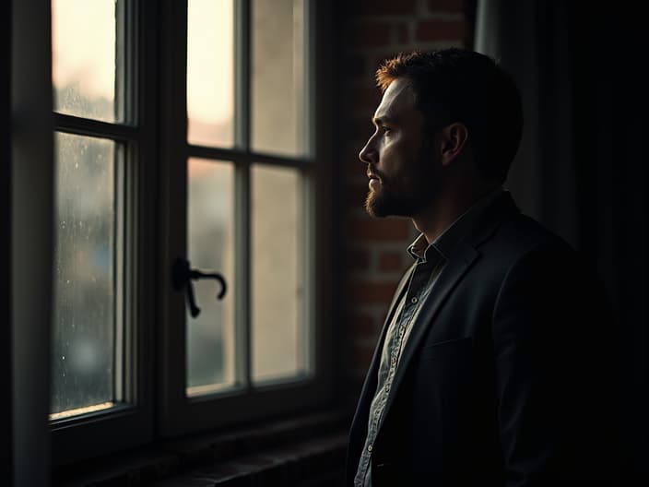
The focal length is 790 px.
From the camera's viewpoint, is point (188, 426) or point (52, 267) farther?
point (188, 426)

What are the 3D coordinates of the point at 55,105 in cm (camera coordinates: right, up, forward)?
(-57, 29, 167)

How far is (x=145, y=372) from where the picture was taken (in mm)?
1855

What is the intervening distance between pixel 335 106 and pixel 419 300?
0.97 meters

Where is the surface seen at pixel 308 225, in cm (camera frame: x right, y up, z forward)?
(-5, 5, 232)

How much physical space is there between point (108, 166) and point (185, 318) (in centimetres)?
41

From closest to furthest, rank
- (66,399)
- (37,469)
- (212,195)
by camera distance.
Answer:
(37,469), (66,399), (212,195)

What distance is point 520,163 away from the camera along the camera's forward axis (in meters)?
2.08

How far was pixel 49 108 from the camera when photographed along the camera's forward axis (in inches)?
54.0

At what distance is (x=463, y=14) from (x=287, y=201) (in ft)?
2.40

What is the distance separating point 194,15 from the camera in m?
1.99

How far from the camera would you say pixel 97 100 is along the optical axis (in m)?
1.76

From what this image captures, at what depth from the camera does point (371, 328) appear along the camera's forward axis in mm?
2365

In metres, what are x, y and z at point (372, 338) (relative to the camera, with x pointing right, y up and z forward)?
(0.14, -0.28, 2.36)

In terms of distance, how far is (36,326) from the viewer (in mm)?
1345

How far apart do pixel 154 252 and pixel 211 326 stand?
0.31m

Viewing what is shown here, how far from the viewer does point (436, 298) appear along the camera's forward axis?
148cm

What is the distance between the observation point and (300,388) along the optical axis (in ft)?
7.50

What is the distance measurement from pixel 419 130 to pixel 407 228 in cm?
69

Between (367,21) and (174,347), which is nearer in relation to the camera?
(174,347)

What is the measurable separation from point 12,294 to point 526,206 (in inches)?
51.7

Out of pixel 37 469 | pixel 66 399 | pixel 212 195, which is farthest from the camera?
pixel 212 195
